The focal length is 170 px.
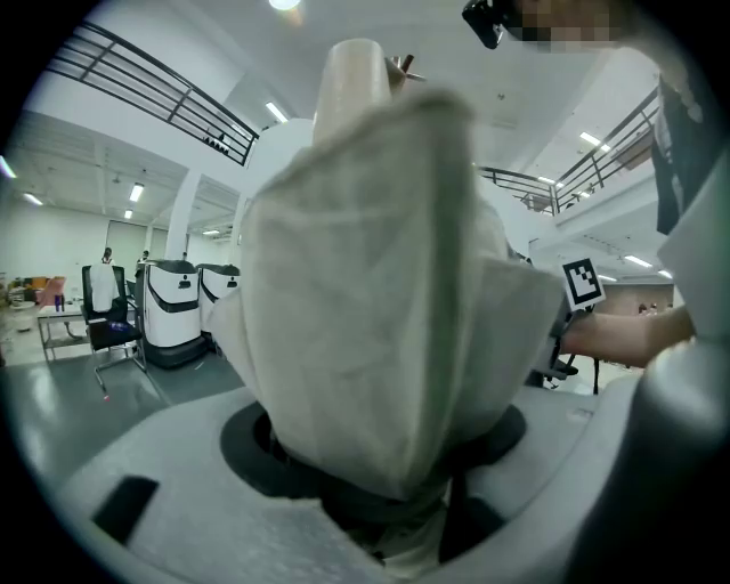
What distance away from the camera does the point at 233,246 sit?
5.508ft

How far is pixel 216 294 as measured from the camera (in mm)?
1645

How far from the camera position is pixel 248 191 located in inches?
85.48

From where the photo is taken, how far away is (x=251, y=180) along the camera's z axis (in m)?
2.163

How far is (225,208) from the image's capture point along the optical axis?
9.744ft

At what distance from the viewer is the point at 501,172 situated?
2.668m

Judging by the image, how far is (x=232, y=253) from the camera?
1.922m

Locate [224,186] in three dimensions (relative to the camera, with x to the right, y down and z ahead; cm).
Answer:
(-226.7, -163.6, 199.2)

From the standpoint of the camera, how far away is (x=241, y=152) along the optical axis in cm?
214.8

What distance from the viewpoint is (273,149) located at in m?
2.077
